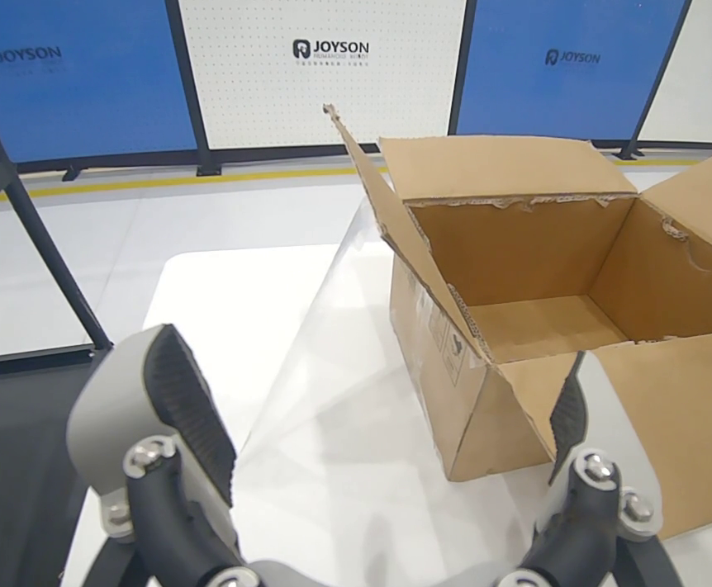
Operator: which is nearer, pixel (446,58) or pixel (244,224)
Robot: pixel (244,224)
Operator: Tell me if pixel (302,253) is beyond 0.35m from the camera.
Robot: yes
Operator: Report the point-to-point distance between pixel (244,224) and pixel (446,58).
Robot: approx. 1.55m
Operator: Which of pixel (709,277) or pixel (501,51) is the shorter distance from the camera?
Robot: pixel (709,277)
